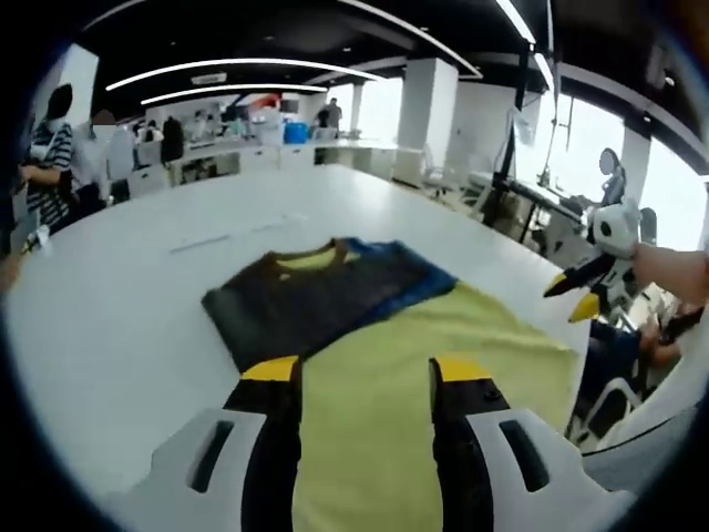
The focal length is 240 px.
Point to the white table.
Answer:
(111, 299)

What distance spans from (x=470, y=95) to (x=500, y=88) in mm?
668

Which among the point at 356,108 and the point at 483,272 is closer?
the point at 483,272

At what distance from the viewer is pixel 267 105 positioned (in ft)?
15.302

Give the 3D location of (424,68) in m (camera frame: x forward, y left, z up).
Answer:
(2.932, -1.045, 3.325)

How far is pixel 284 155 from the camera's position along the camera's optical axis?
208.4 cm

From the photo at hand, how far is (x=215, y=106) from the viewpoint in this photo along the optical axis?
3907mm

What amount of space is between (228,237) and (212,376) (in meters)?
0.294

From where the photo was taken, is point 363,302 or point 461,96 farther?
point 461,96

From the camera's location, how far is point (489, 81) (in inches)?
118.64

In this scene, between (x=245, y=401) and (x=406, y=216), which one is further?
(x=406, y=216)

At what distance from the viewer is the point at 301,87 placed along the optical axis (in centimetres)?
497.0

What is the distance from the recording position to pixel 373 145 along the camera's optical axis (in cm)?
286.8

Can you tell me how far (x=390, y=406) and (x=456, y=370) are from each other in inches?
4.45

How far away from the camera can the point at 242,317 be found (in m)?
0.231

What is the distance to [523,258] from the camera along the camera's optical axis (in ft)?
1.501

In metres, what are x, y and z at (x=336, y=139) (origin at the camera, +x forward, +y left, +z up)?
(3.304, 0.433, 1.908)

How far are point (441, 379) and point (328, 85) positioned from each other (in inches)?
286.43
